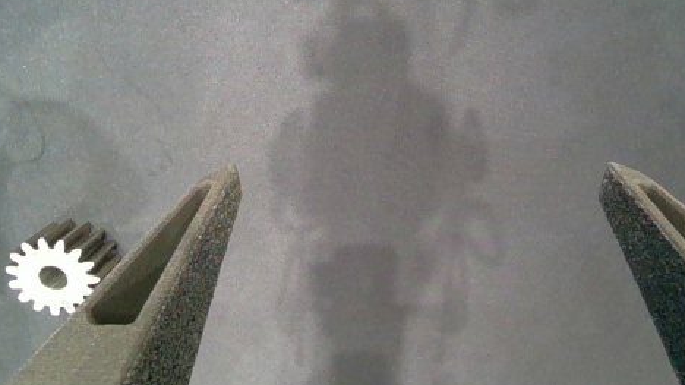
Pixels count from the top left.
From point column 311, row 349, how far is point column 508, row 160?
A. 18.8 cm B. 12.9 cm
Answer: A
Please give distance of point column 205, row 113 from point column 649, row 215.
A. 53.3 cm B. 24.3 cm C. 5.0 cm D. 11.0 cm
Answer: B
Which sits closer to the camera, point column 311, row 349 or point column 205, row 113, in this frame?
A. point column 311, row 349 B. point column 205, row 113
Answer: B
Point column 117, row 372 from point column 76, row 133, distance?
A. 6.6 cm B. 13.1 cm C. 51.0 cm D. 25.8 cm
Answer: D
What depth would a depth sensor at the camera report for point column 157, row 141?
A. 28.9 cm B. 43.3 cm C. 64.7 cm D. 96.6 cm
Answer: A
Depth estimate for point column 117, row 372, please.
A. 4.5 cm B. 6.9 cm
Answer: B
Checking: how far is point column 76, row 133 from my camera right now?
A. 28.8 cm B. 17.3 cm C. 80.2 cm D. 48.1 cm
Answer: A
